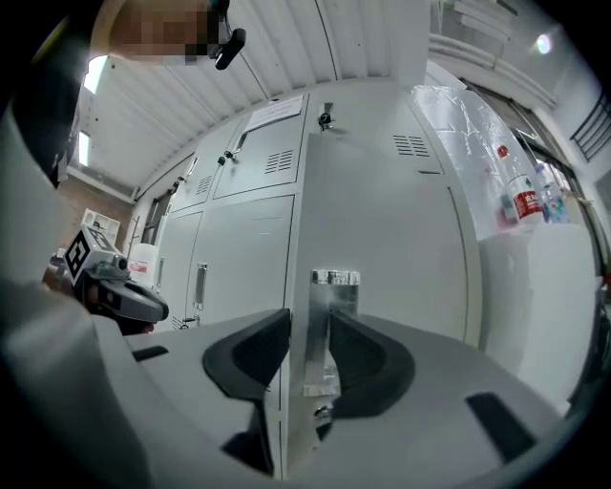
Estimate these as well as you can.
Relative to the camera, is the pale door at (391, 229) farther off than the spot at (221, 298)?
Nope

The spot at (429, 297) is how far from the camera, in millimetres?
161 mm

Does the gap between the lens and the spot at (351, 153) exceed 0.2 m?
Yep

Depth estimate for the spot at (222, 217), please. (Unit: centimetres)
32.2 cm

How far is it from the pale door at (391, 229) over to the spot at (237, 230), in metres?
0.296 m

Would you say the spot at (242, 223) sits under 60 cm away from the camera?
Yep

